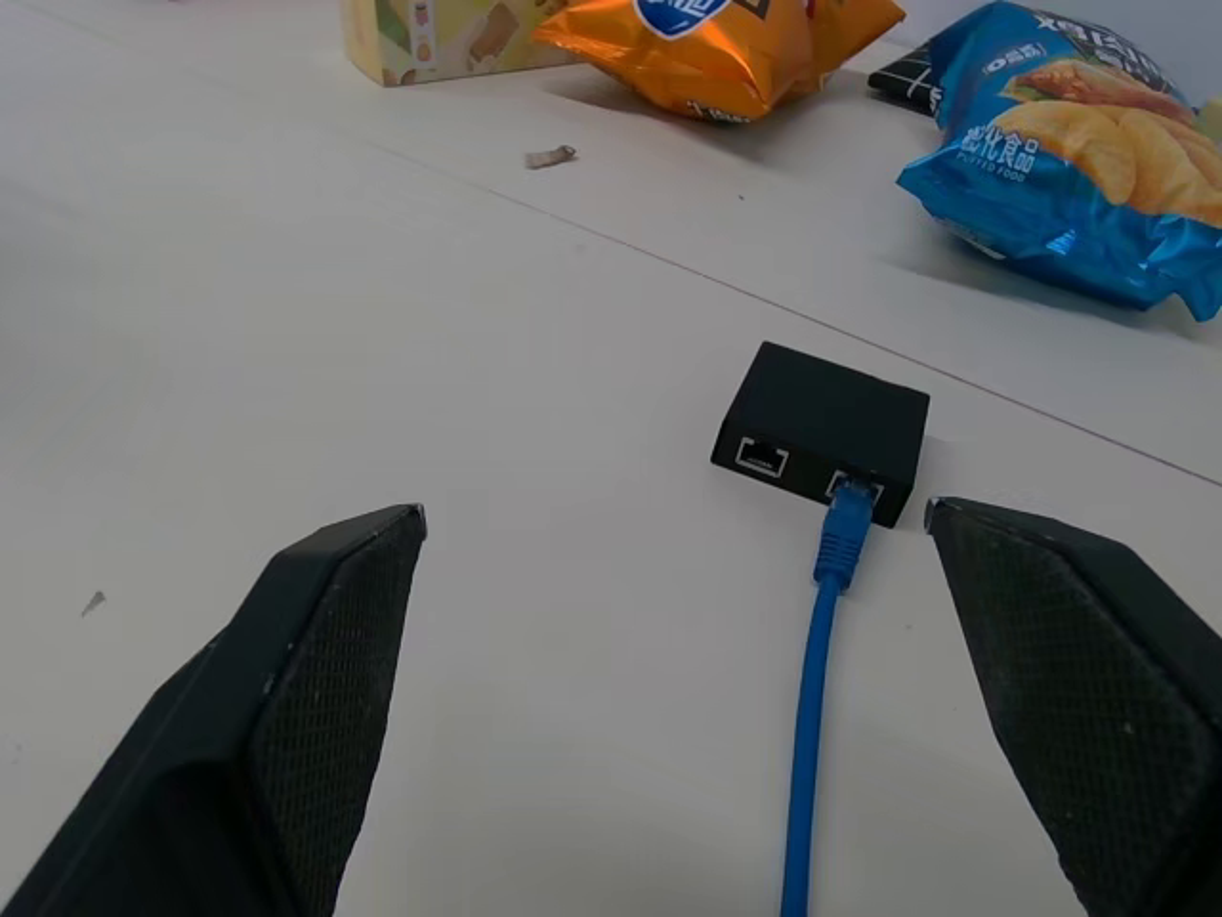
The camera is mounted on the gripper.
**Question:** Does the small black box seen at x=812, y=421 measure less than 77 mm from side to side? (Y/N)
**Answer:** Y.

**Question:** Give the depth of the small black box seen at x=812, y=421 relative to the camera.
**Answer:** 222 mm.

